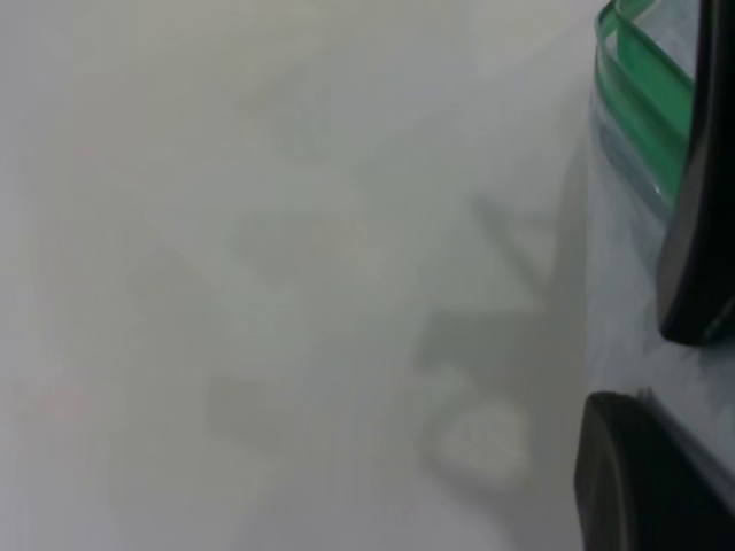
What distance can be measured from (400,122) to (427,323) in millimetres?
100

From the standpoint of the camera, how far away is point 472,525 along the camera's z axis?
0.23 meters

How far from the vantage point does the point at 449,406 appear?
250mm

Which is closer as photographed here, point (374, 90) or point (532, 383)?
point (532, 383)

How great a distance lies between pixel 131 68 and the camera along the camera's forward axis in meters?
0.36

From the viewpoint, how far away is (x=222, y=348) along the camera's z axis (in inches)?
10.98

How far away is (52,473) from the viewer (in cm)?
26.7

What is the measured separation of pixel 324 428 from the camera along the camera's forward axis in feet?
0.84

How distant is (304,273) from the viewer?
28.7 centimetres

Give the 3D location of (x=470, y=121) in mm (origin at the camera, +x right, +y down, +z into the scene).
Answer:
(41, -71, 307)

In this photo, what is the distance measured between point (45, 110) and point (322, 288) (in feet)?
0.62

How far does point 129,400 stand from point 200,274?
0.06 meters

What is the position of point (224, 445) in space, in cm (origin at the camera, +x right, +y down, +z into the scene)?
(-5.5, 6.0, 25.9)

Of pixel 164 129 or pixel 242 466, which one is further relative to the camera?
pixel 164 129

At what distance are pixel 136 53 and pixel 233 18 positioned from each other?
54 millimetres

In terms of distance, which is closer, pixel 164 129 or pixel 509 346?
pixel 509 346

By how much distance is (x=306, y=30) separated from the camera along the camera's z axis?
353 mm

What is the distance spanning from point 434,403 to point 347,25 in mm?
199

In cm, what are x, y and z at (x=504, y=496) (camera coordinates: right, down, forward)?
(4.3, 7.0, 23.3)

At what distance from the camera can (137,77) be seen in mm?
360

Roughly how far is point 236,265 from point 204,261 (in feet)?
0.05
